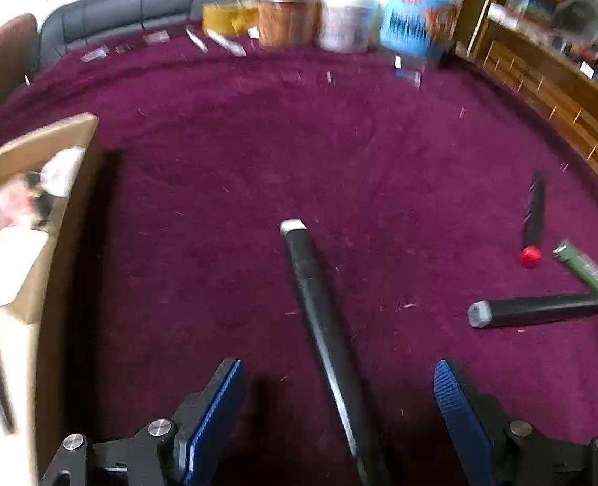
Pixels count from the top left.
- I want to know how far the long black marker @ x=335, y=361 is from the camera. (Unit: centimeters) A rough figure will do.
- 12cm.
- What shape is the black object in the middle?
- It is long, thin and straight, like a stick.
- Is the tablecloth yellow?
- No, it is dark purple.
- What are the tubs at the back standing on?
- The purple cloth
